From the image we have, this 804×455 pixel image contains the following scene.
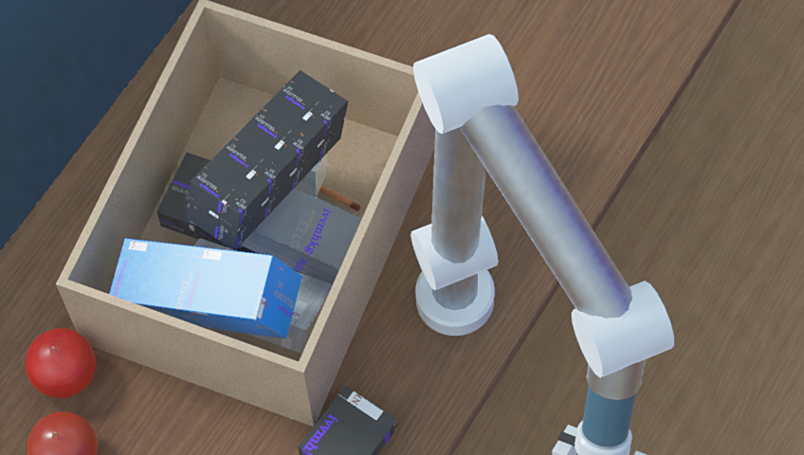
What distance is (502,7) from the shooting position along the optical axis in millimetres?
2656

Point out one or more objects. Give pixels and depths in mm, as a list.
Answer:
- box (265, 160): 2332 mm

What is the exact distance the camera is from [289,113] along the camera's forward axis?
2.374 meters

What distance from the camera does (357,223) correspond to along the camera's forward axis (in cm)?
243.1

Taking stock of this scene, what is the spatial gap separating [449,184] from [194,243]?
1.677 feet

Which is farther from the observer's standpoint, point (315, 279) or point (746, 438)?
point (746, 438)

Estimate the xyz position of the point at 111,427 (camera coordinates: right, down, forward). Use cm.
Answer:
(-33.9, 23.4, 242.1)

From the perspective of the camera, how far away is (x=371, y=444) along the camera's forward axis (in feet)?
7.788

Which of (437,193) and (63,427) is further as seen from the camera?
(63,427)

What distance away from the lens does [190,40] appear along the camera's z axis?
2458 millimetres

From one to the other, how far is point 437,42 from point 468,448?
2.286 feet

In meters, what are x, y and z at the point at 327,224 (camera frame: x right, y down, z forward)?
(-0.087, -0.004, 2.420)

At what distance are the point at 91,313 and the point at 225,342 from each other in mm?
180

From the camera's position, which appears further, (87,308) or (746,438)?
(746,438)

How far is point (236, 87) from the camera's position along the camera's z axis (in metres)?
2.612

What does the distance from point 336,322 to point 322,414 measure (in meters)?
0.121

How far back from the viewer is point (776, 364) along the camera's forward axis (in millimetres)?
3090

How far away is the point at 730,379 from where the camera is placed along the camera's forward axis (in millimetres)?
3081
